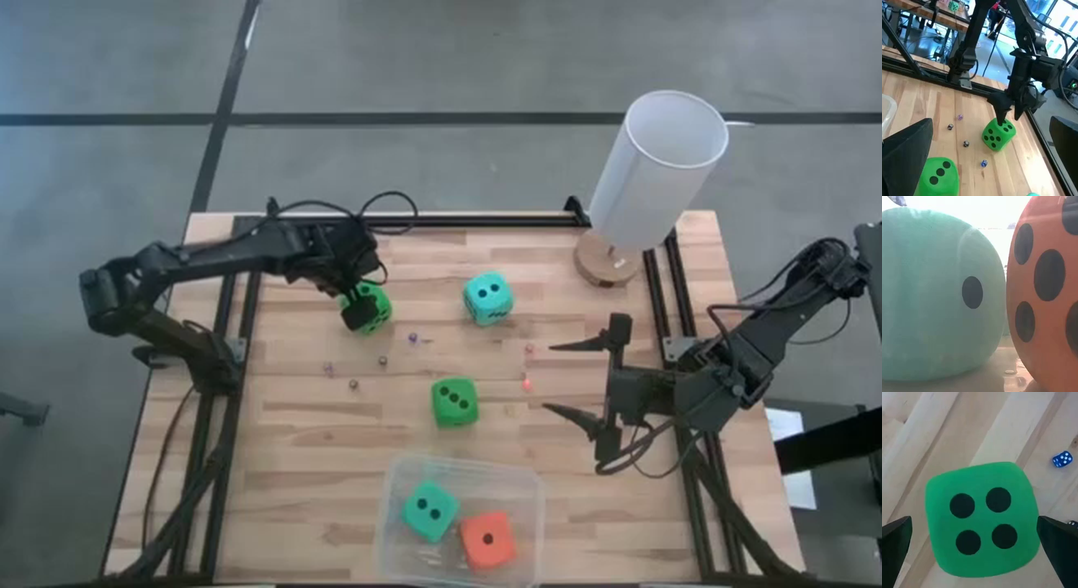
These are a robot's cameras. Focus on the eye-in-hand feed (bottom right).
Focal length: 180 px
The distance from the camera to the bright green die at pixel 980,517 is 12.0 cm.
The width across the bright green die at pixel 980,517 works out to 7.6 cm.
